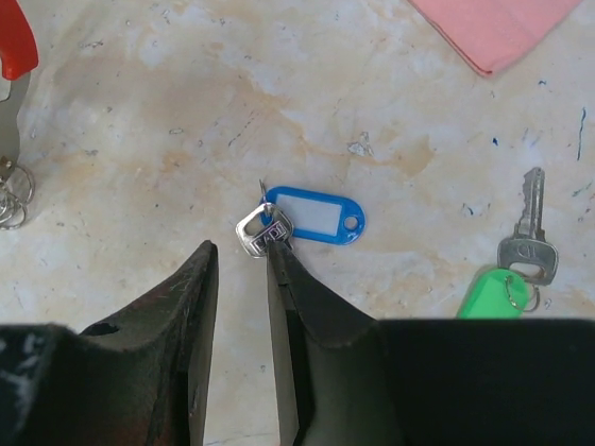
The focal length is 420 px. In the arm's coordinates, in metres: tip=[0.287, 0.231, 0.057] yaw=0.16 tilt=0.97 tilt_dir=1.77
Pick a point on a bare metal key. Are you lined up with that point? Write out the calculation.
Bare metal key: at (527, 249)
Going straight down, the gripper lands at: (250, 247)
Error right in the image ≈ 0.126 m
Error up in the image ≈ 0.000 m
Image right, in the arm's axes = (cos(yaw), sin(yaw)) = (cos(0.16), sin(0.16)) = (0.987, 0.159)
Image up, in the arm's axes = (-sin(yaw), cos(yaw)) = (-0.159, 0.987)
Move = error right * image right + error up * image up = 0.126 * (0.987, 0.159) + 0.000 * (-0.159, 0.987) = (0.124, 0.020) m
Target = tip + move = (0.287, 0.231) + (0.124, 0.020) = (0.411, 0.251) m
Length of the move = sqrt(0.124^2 + 0.020^2) = 0.126 m
Lined up (within 0.02 m)? 0.126 >= 0.02, so no
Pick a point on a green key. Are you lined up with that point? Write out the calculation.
Green key: at (499, 294)
Going straight down, the gripper lands at: (250, 247)
Error right in the image ≈ 0.111 m
Error up in the image ≈ -0.020 m
Image right, in the arm's axes = (cos(yaw), sin(yaw)) = (cos(0.16), sin(0.16)) = (0.987, 0.159)
Image up, in the arm's axes = (-sin(yaw), cos(yaw)) = (-0.159, 0.987)
Move = error right * image right + error up * image up = 0.111 * (0.987, 0.159) + (-0.020) * (-0.159, 0.987) = (0.113, -0.002) m
Target = tip + move = (0.287, 0.231) + (0.113, -0.002) = (0.400, 0.229) m
Length of the move = sqrt(0.113^2 + (-0.002)^2) = 0.113 m
Lined up (within 0.02 m)? 0.113 >= 0.02, so no
